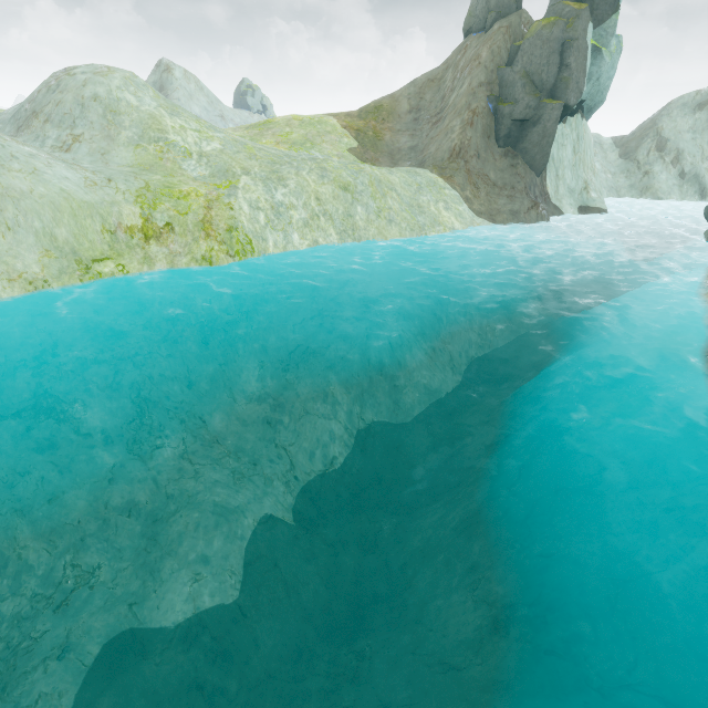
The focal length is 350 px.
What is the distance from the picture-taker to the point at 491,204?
28125mm

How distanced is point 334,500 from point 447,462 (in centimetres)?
505

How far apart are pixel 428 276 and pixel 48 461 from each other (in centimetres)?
1893

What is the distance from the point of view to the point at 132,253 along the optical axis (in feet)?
49.2

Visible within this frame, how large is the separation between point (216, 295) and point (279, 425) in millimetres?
6313

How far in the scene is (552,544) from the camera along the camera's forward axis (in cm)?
839

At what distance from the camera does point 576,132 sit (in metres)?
33.0

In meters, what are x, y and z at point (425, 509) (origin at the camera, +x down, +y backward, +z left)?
(6.13, -13.95, -2.81)

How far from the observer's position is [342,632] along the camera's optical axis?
40.4ft

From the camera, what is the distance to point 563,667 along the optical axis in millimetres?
6738

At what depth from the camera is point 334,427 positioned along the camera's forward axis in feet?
51.4

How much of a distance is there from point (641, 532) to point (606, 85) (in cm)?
4120

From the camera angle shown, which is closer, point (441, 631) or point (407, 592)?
point (441, 631)

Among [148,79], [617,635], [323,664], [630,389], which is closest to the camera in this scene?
[617,635]

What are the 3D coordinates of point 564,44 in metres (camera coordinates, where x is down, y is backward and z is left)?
(-23.16, -26.52, -15.79)

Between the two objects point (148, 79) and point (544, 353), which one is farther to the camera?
point (148, 79)

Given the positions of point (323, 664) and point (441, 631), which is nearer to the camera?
point (441, 631)

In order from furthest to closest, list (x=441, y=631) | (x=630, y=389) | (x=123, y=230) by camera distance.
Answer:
(x=123, y=230) > (x=630, y=389) > (x=441, y=631)

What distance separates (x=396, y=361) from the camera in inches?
677

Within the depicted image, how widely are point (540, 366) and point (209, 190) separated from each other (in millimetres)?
19282

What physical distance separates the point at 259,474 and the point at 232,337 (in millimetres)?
5794

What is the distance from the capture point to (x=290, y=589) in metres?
11.8

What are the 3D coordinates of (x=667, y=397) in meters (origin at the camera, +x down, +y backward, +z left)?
(1.17, -9.52, -8.43)
